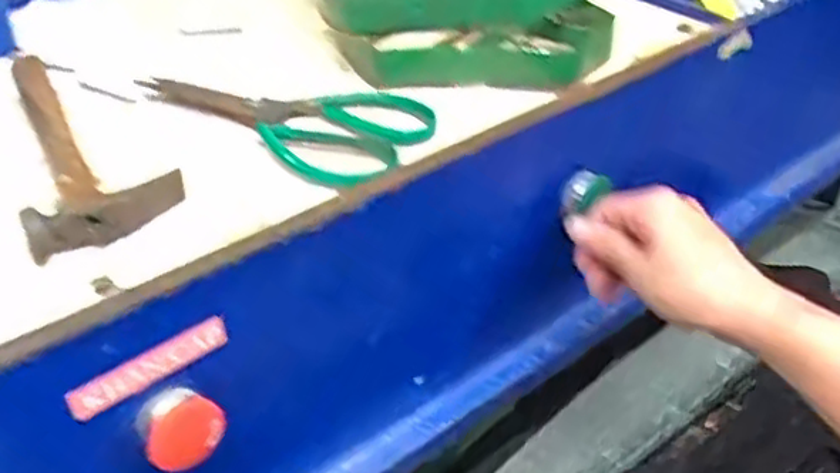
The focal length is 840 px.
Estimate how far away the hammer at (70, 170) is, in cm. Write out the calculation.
Edge pixels: (39, 58), (39, 265)
Actual size parallel to the image plane ≈ 13.1 cm
Apparent size = 265 − 58 = 207 px
Depth = focal length × actual size ÷ apparent size = 840 × 13.1 ÷ 207 = 53.2 cm
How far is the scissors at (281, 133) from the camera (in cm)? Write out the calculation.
Edge pixels: (150, 97), (435, 114)
Actual size parallel to the image plane ≈ 19.0 cm
Apparent size = √((435 − 150)² + (114 − 97)²) = 286 px
Depth = focal length × actual size ÷ apparent size = 840 × 19.0 ÷ 286 = 55.8 cm
